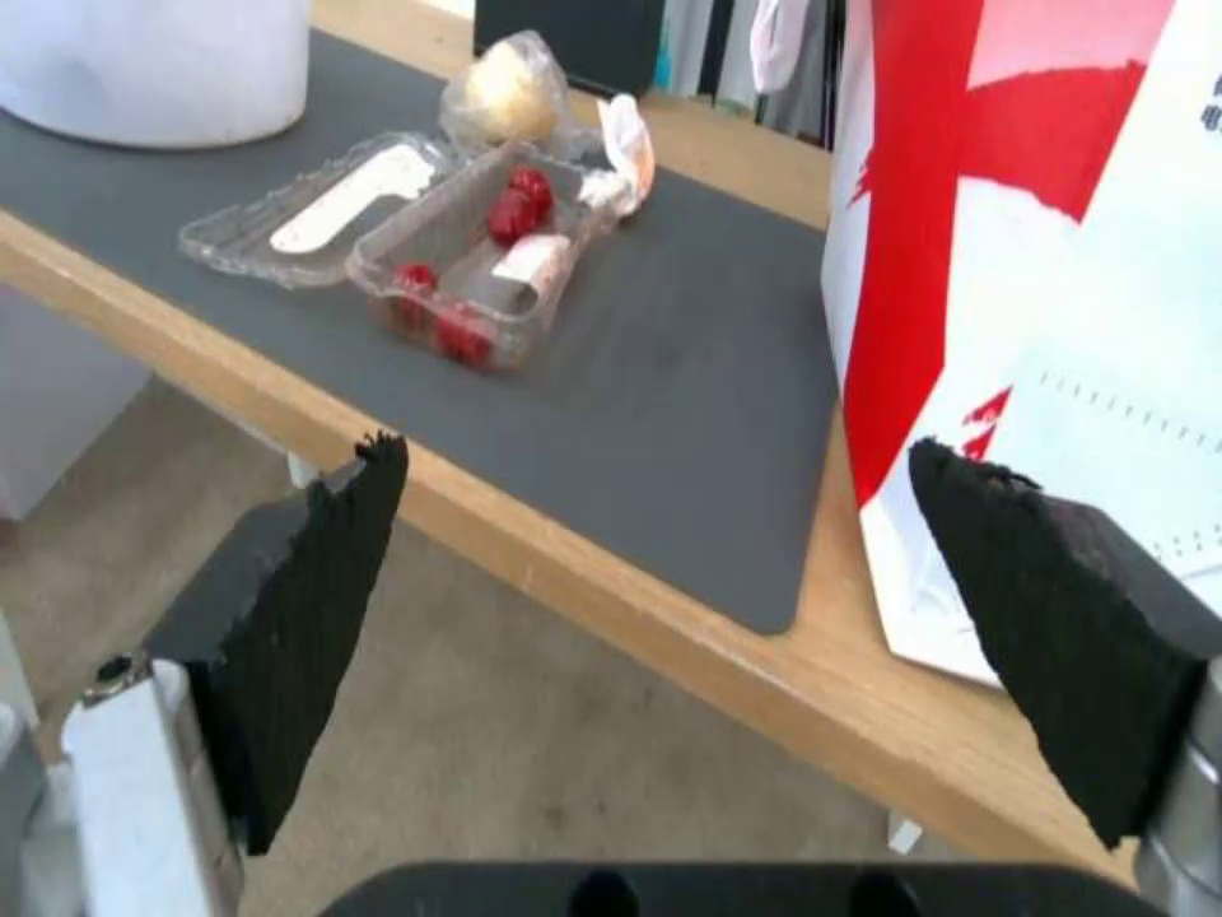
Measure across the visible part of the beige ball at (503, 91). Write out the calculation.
Physical size ~ 10.7 cm
Edges: (441, 96), (568, 86)
Size in the image = sqrt((568 - 441)**2 + (96 - 86)**2) = 127 px
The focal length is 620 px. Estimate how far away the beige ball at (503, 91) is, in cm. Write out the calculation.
Distance from the camera = focal length * physical size / size in the image = 620 * 10.7 / 127 = 52.2 cm
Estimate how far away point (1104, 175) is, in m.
0.17
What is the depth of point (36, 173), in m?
0.36
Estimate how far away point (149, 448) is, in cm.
125.0
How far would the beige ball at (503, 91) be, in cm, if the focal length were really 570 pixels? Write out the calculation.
Distance from the camera = focal length * physical size / size in the image = 570 * 10.7 / 127 = 48.0 cm
